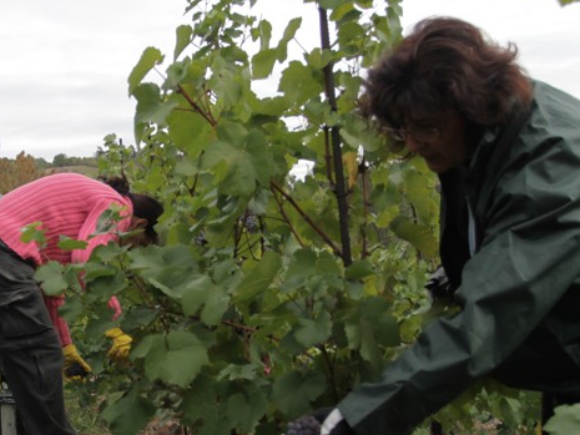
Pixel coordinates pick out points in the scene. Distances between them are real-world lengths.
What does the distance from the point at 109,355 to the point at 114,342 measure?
0.24 feet

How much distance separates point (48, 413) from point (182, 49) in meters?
2.15

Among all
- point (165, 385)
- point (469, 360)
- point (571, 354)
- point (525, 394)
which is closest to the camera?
point (469, 360)

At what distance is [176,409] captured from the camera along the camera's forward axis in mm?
3350

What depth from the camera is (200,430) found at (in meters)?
2.54

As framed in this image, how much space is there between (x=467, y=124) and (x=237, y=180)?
0.62 m

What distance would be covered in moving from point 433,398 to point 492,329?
0.20 meters

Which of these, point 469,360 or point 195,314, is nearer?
point 469,360

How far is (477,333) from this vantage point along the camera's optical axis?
206 centimetres

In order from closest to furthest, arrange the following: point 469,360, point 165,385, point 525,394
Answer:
1. point 469,360
2. point 165,385
3. point 525,394

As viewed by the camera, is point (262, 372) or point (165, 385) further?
point (165, 385)

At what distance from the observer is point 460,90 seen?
93.5 inches

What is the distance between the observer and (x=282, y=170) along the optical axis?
97.8 inches

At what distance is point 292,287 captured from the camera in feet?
7.81

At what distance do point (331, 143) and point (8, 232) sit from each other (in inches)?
86.3

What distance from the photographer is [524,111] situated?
243 cm

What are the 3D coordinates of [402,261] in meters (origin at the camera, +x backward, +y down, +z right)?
(-4.30, 0.20, 0.50)

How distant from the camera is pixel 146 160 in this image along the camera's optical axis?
358 inches

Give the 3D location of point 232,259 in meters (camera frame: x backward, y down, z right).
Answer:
(-2.76, 0.13, -0.17)

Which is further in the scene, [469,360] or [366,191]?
[366,191]

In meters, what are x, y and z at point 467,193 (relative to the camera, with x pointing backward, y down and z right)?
(-2.55, -0.06, 0.46)

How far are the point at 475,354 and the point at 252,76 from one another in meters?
1.11

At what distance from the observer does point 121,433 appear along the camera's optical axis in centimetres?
273
